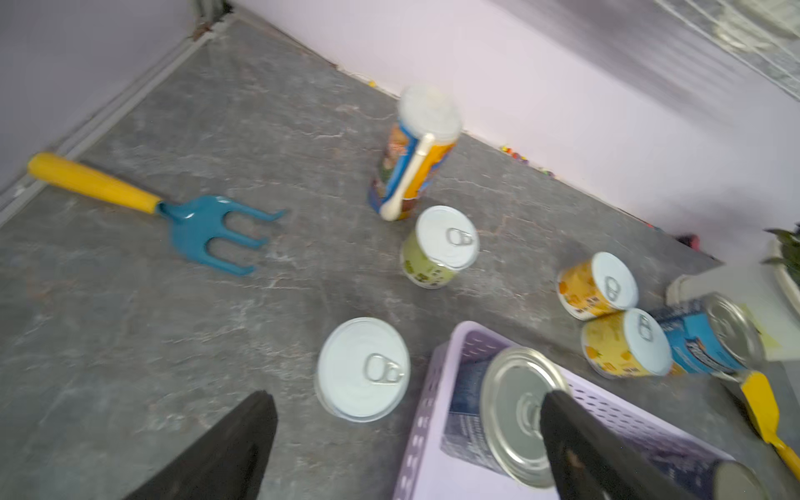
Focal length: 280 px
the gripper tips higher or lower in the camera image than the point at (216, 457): higher
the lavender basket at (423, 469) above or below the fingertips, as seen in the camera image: below
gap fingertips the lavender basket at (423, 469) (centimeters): 14.2
